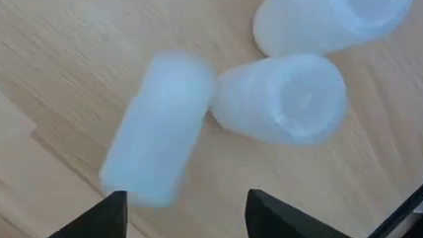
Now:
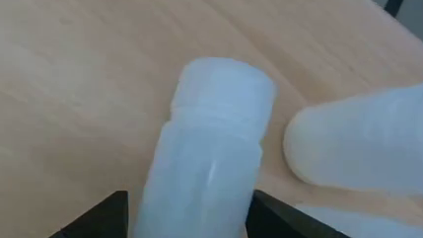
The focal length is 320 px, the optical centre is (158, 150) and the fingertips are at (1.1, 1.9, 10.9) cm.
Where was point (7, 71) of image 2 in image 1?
out of view
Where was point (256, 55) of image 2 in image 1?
out of view
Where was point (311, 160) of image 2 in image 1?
[265, 35]
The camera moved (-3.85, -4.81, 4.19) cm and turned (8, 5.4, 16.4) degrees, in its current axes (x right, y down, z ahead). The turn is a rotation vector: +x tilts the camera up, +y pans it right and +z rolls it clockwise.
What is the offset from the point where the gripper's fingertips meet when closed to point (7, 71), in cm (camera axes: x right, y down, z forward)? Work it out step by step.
In image 1: out of view, so can't triangulate
Estimated depth ≈ 10.4 cm
Right of the camera = (x - centre x) · depth / focal length = (7 - 158) · 10.4 / 320 = -4.9 cm
Down from the camera = (y - centre y) · depth / focal length = (71 - 150) · 10.4 / 320 = -2.6 cm
From the fingertips = (right, down, depth) - fingertips = (-4.9, -2.6, 10.4) - (1.1, 1.9, 10.9) = (-6.0, -4.5, -0.5) cm
If I closed now, would that point be between the fingertips? no
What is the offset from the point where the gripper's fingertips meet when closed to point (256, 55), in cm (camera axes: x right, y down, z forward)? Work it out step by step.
In image 1: out of view, so can't triangulate
Estimated depth ≈ 12.7 cm
Right of the camera = (x - centre x) · depth / focal length = (256 - 158) · 12.7 / 320 = 3.9 cm
Down from the camera = (y - centre y) · depth / focal length = (55 - 150) · 12.7 / 320 = -3.8 cm
From the fingertips = (right, down, depth) - fingertips = (3.9, -3.8, 12.7) - (1.1, 1.9, 10.9) = (2.8, -5.7, 1.8) cm
If I closed now, would that point be between the fingertips? no
